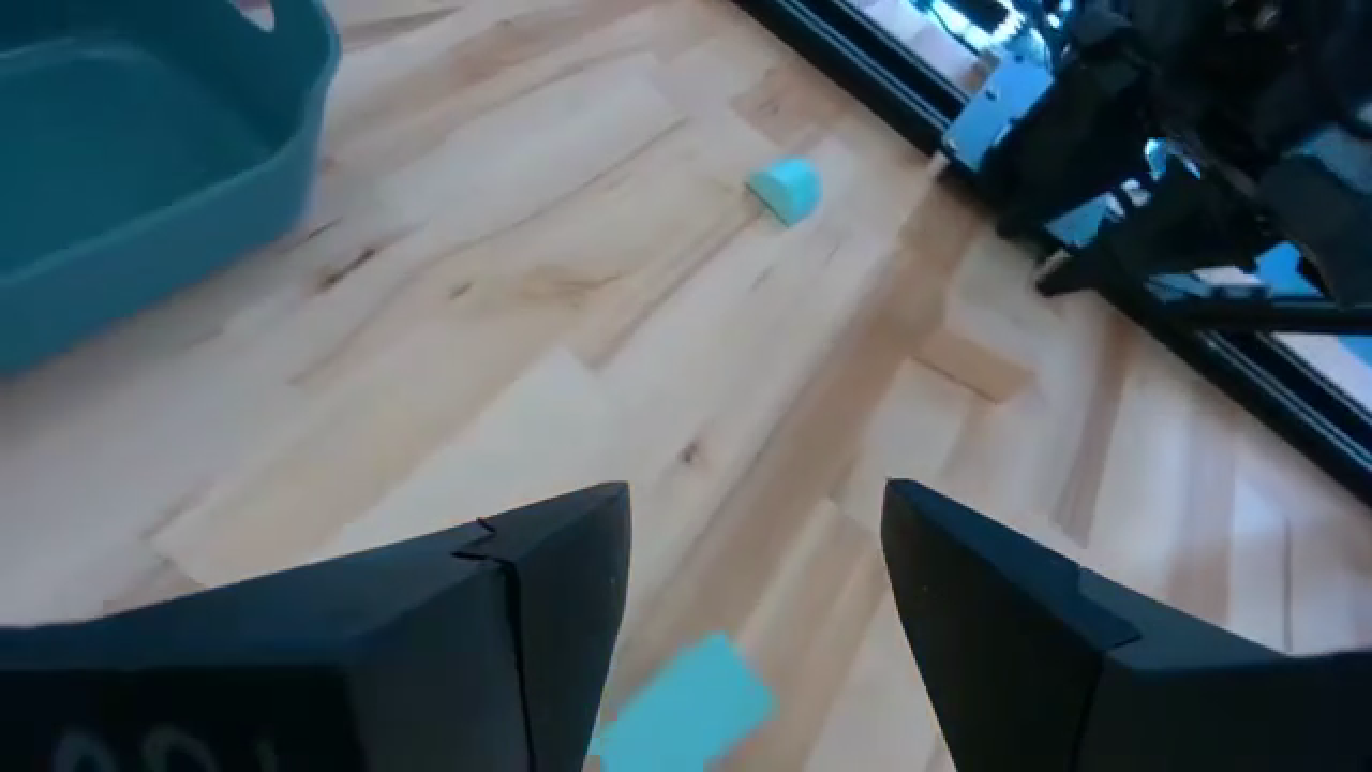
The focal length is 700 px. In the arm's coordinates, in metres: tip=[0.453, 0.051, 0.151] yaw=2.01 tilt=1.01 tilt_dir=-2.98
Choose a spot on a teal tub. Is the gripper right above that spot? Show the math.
Teal tub: at (159, 97)
Where the gripper would land: (540, 696)
Error right in the picture ≈ -0.185 m
Error up in the picture ≈ 0.209 m
Picture right, in the arm's axes = (cos(yaw), sin(yaw)) = (cos(2.01), sin(2.01)) = (-0.425, 0.905)
Picture up, in the arm's axes = (-sin(yaw), cos(yaw)) = (-0.905, -0.425)
Move = error right × picture right + error up × picture up = -0.185 × (-0.425, 0.905) + 0.209 × (-0.905, -0.425) = (-0.111, -0.256) m
Goal = tip + move = (0.453, 0.051) + (-0.111, -0.256) = (0.342, -0.205) m
Distance to move = √((-0.111)² + (-0.256)²) = 0.279 m
Lined up (within 0.02 m)? 0.279 ≥ 0.02, so no
